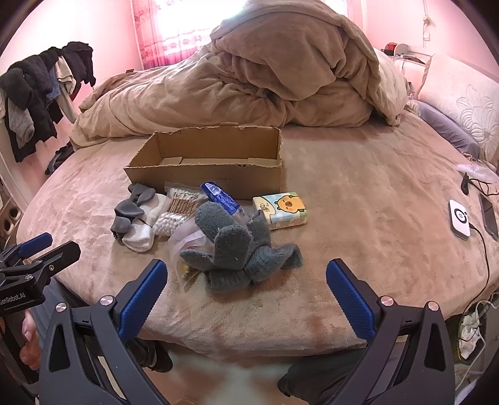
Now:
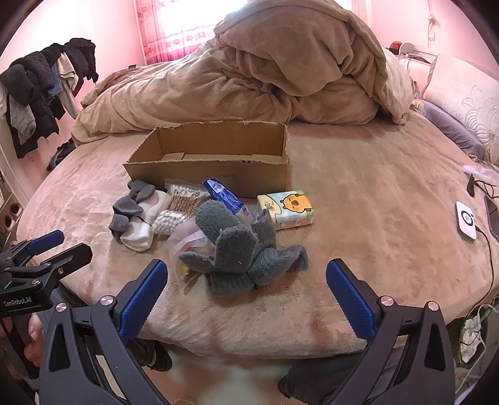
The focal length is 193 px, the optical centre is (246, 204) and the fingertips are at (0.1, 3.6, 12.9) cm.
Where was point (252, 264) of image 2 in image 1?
[248, 261]
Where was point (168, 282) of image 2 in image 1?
[168, 281]
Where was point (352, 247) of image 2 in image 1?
[345, 245]
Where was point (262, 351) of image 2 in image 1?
[259, 346]
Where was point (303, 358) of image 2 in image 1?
[301, 355]
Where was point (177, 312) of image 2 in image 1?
[178, 310]
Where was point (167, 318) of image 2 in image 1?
[169, 315]
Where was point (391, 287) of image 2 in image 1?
[384, 283]
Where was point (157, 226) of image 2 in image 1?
[158, 228]
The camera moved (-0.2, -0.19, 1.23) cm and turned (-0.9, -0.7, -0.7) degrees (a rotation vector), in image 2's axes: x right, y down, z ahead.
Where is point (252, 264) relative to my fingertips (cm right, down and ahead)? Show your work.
In image 1: (248, 261)
Lens distortion: small
With the camera's turn undone = (248, 261) rotated by (0.9, 0.7, 0.7) degrees = (250, 258)
Shift in y = 258 - 264 = -6 px, too small to triangulate
Depth ~ 16.2 cm
Right of the camera ~ 0.5 cm
Down from the camera ~ 5.2 cm
From the fingertips = (right, down, depth) - fingertips = (0.5, 5.2, 16.2) - (0.1, 3.6, 12.9) = (0.4, 1.6, 3.3) cm
Between the fingers? no
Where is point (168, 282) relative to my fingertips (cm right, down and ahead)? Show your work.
In image 1: (168, 281)
Lens distortion: too large to triangulate
Depth ~ 20.3 cm
Right of the camera ~ -9.3 cm
Down from the camera ~ 9.3 cm
From the fingertips = (right, down, depth) - fingertips = (-9.3, 9.3, 20.3) - (0.1, 3.6, 12.9) = (-9.4, 5.7, 7.4) cm
Between the fingers? no
